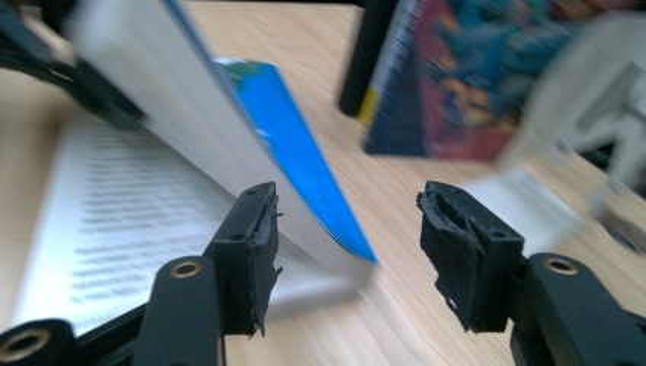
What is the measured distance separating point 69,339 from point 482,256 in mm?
78

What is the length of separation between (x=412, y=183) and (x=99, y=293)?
0.786 ft

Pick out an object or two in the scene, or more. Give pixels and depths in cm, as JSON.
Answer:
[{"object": "books", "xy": [457, 75], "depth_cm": 27.4}]

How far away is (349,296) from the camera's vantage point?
0.206 meters

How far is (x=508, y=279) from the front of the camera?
0.230 ft

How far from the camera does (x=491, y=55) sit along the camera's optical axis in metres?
0.270

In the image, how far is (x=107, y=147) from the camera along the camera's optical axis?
0.249 metres

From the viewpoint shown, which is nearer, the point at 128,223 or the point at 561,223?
the point at 128,223

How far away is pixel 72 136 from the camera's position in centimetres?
24.8

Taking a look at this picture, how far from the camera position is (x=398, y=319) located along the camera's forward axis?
203mm

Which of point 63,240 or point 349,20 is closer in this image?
point 63,240

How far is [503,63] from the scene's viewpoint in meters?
0.278

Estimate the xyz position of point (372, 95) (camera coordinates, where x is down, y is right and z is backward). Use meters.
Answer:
(-0.085, 0.048, -0.320)

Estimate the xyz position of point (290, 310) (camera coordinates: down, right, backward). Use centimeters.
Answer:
(7.4, -1.9, -19.2)

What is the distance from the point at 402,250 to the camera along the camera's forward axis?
240 millimetres

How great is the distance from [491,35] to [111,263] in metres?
0.308

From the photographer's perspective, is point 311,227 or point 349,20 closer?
point 311,227

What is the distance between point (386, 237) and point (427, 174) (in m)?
0.095
